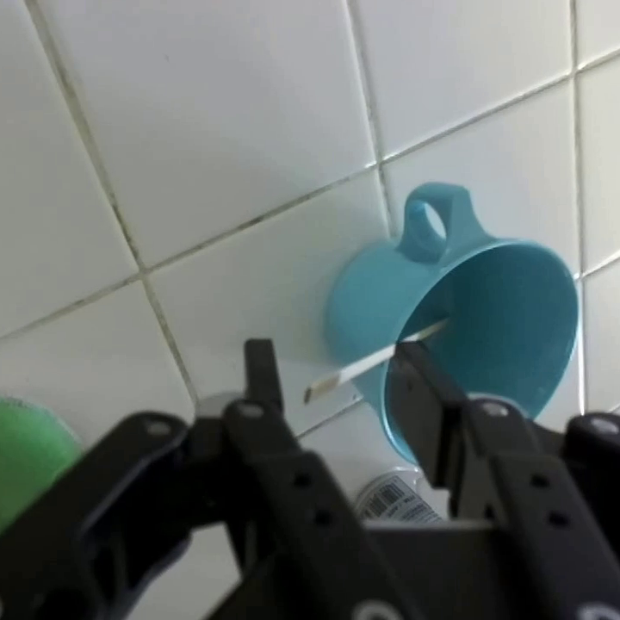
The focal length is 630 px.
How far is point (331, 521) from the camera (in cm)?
8.8
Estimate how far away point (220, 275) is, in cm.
25.8
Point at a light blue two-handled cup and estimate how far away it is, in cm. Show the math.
Pixel: (487, 282)
Opposite edges: (351, 261), (577, 324)
Apparent span = √((577 - 351)² + (324 - 261)²) = 235 px
Actual span ≈ 9.2 cm
Depth = focal length × actual span / apparent span = 630 × 9.2 / 235 = 24.7 cm
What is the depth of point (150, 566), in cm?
11.5
